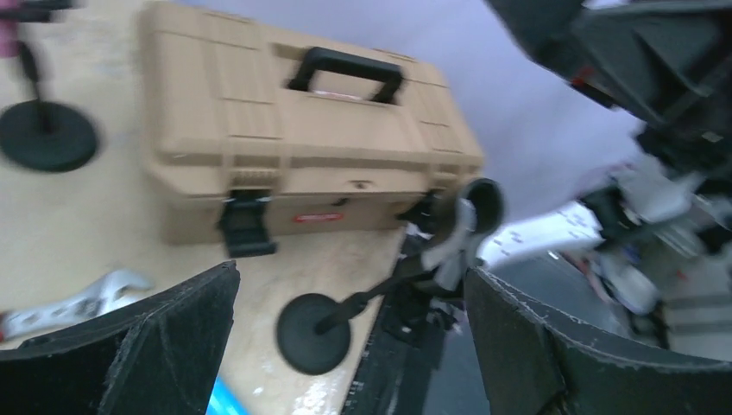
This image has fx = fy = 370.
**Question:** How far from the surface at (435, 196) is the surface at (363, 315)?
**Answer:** The segment joining the surface at (363, 315) and the surface at (435, 196) has a length of 0.210 m.

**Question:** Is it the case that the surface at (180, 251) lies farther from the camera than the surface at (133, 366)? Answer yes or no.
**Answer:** yes

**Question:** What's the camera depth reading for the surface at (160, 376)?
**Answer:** The camera depth at the surface at (160, 376) is 0.090 m.

